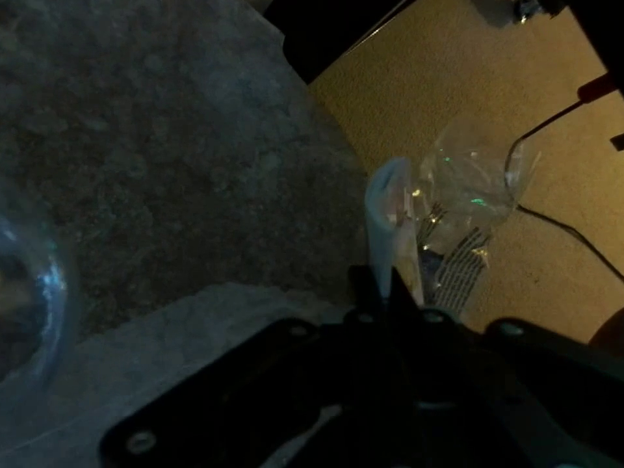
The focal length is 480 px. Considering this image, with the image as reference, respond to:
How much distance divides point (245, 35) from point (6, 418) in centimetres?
24.7

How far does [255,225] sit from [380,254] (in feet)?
0.442

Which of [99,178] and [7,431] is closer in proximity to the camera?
[7,431]

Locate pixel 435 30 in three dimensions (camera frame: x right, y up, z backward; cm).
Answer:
(33.1, 55.0, -131.1)

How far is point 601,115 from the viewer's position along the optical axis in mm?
1656

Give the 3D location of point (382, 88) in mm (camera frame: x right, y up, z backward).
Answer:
(171, 356, -1178)

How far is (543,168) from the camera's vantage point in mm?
1445

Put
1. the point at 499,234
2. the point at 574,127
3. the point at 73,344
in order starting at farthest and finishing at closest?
the point at 574,127, the point at 499,234, the point at 73,344

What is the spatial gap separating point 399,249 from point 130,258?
0.145 metres

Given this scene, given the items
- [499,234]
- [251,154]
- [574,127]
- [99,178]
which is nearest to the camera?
[99,178]

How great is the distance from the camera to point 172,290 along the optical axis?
0.822ft

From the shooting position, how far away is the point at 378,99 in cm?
116.5

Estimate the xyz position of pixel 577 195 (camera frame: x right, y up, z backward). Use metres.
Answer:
(0.816, 0.119, -1.511)

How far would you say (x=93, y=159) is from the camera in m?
0.242

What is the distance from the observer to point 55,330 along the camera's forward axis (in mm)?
208

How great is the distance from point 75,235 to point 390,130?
3.334 feet

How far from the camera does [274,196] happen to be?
29.3cm

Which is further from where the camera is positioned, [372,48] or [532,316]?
[532,316]

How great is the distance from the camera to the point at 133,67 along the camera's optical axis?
0.262 m

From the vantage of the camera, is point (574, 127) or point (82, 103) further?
point (574, 127)

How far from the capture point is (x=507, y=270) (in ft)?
4.248

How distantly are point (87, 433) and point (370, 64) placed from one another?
112.1 centimetres

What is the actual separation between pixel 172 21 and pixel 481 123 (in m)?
1.205
